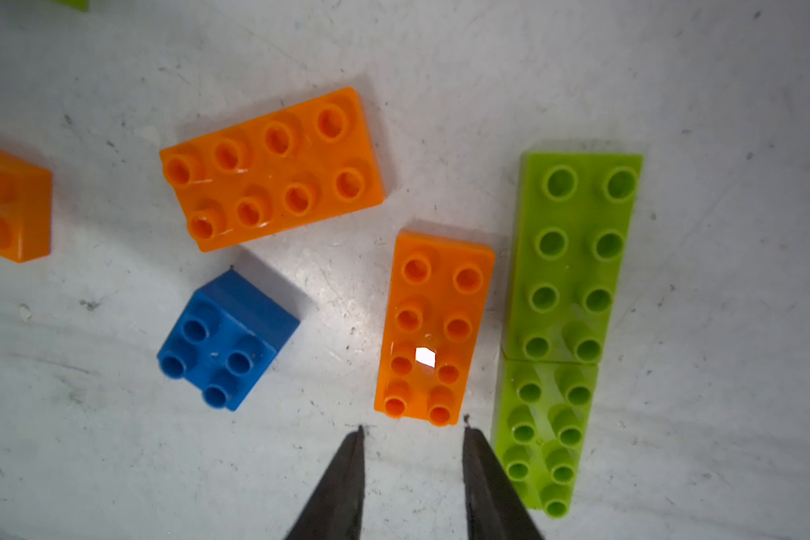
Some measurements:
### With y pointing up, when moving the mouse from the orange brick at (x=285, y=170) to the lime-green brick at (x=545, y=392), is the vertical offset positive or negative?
Negative.

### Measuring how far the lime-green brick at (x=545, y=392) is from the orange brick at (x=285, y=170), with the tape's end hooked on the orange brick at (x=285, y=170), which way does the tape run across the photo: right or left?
Right.

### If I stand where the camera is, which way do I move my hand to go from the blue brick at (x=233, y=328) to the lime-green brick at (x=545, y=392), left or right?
Right.

